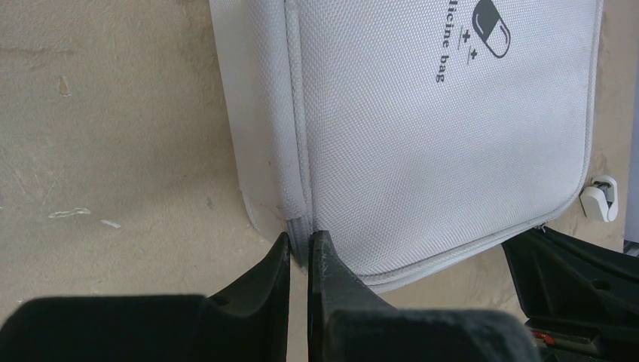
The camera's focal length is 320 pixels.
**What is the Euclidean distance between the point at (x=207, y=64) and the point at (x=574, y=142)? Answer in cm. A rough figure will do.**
25 centimetres

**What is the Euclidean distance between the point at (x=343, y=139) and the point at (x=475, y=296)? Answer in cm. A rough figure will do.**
31 centimetres

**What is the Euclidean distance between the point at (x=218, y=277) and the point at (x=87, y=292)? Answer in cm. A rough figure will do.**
7 centimetres

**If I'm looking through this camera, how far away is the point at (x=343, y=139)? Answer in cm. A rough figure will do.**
14 centimetres

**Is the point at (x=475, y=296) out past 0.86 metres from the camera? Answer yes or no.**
no

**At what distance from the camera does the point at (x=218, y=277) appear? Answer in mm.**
213 millimetres

